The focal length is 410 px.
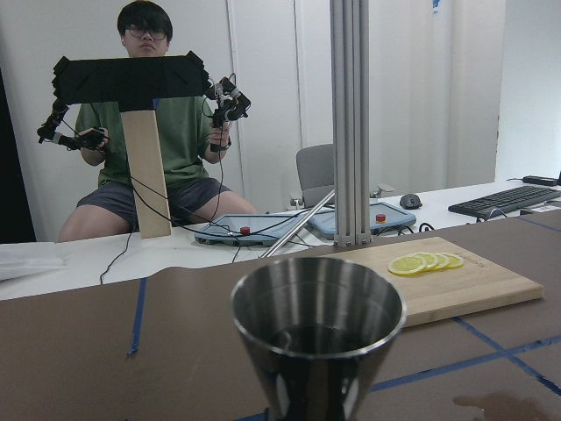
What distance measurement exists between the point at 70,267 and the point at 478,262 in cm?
99.4

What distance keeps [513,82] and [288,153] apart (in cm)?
135.6

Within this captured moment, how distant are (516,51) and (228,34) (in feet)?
5.332

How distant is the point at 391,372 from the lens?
430mm

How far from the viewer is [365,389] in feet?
0.788

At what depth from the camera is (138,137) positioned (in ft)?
4.034

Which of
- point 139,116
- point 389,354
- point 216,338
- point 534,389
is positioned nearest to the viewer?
point 534,389

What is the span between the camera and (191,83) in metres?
1.233

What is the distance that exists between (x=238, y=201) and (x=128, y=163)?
473mm

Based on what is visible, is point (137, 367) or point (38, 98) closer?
point (137, 367)

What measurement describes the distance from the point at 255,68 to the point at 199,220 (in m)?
1.349

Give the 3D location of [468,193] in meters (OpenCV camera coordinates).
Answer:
(0.719, -0.075, 1.564)

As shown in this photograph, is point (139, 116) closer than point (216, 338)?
No

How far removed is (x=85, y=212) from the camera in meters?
1.422

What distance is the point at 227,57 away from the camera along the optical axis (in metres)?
2.461

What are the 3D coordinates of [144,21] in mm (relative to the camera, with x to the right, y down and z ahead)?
(-528, -739, 1571)

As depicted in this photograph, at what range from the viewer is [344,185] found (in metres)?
0.761

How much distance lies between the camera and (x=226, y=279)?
690 mm

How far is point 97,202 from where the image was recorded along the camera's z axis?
4.840 feet

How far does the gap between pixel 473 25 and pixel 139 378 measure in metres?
2.593

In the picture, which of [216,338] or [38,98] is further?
[38,98]

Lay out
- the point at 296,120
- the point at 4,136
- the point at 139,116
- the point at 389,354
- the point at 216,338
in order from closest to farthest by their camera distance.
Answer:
the point at 389,354 < the point at 216,338 < the point at 139,116 < the point at 4,136 < the point at 296,120

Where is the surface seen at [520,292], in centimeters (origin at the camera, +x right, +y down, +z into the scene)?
(32.1, 10.7, 54.6)
